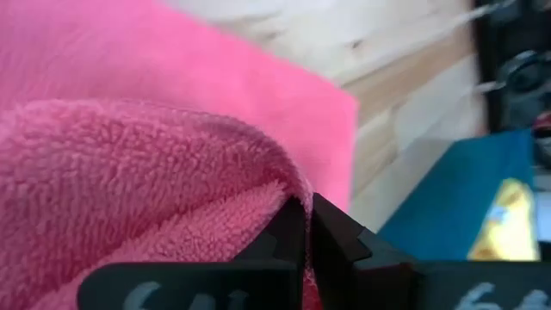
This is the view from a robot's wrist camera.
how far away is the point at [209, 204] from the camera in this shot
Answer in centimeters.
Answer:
Roughly 11 centimeters from the viewpoint.
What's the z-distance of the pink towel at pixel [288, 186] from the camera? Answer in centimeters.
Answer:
Somewhere near 11 centimeters.
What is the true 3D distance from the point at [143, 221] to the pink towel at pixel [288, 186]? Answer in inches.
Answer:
Looks like 2 inches.
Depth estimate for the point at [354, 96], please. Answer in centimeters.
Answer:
About 20 centimeters from the camera.
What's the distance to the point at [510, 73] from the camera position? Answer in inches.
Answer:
Approximately 16 inches.
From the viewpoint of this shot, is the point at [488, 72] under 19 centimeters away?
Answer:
no
